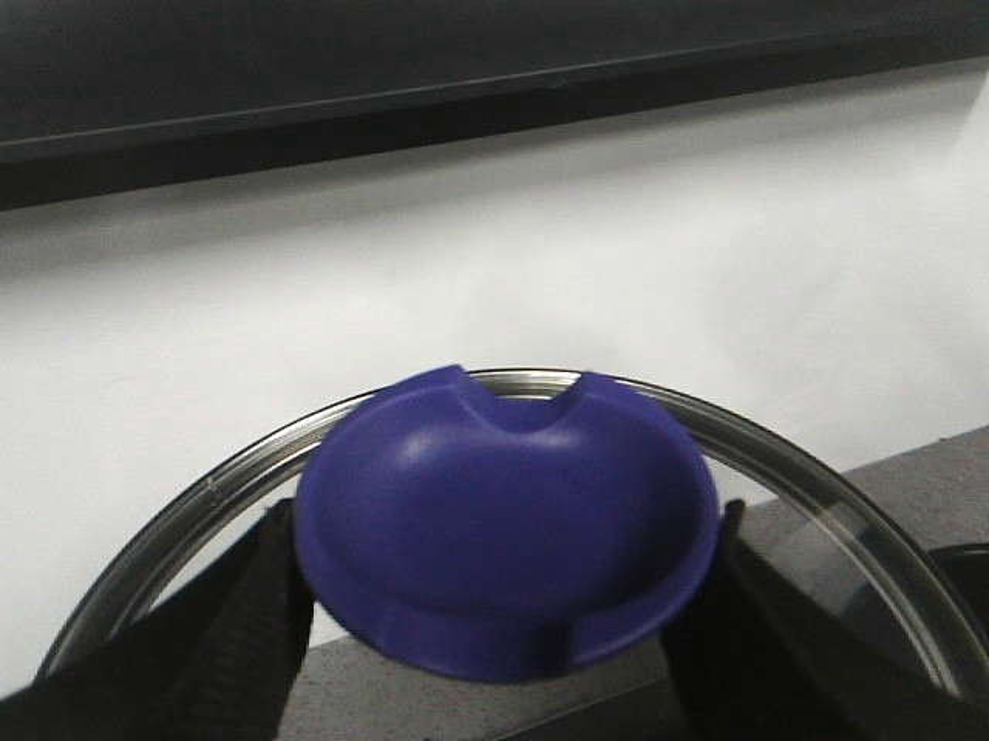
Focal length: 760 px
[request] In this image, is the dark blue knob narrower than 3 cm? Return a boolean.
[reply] false
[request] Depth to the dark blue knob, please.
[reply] 10.2 cm
